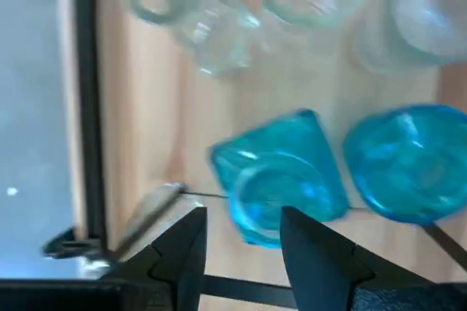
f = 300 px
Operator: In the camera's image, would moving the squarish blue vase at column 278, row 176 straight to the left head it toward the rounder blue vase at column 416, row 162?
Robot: no
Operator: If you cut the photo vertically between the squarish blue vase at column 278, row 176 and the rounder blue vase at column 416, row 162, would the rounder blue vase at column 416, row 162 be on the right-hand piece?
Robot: yes
